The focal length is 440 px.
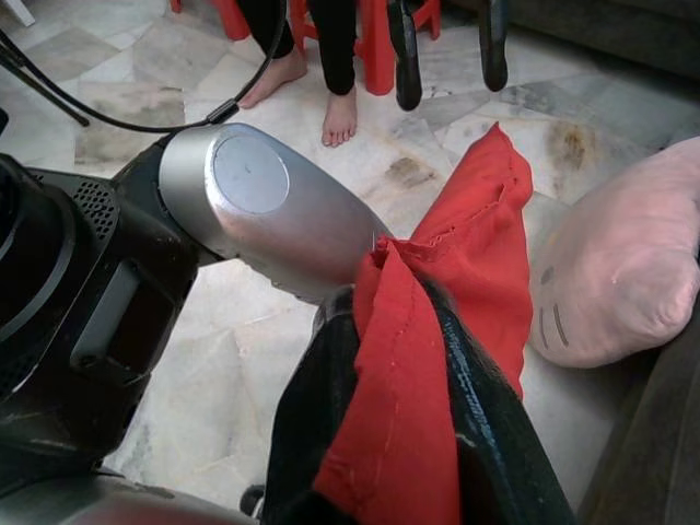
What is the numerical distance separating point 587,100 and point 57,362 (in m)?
1.253

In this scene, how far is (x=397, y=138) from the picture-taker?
1113 millimetres

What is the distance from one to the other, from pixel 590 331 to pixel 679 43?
29.62 inches

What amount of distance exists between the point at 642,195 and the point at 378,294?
761 mm

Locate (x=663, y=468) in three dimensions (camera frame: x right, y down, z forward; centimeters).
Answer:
(30.6, 21.0, 43.1)

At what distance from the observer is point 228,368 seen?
92.9 centimetres

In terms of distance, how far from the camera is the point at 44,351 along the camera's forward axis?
7.28 inches

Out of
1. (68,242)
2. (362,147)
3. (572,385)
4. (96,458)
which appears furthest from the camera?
(362,147)

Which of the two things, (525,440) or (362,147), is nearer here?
(525,440)

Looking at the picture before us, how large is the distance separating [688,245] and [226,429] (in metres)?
0.833

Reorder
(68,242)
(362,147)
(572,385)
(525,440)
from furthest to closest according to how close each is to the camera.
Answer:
(362,147) > (572,385) > (68,242) > (525,440)

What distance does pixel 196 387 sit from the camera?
0.914 metres

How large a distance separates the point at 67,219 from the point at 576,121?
116.0cm

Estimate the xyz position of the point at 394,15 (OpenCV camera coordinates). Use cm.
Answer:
(2.5, -13.6, 25.1)

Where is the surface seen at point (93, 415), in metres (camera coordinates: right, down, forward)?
(-0.123, 0.077, 0.211)

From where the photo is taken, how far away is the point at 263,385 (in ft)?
2.968

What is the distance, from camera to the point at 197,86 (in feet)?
4.196

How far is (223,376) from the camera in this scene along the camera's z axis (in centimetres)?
92.0

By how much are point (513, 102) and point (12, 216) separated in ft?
3.835

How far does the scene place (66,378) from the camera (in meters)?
0.195

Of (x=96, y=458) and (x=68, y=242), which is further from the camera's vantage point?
(x=96, y=458)

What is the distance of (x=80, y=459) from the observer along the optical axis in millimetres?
223

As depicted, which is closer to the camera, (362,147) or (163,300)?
(163,300)
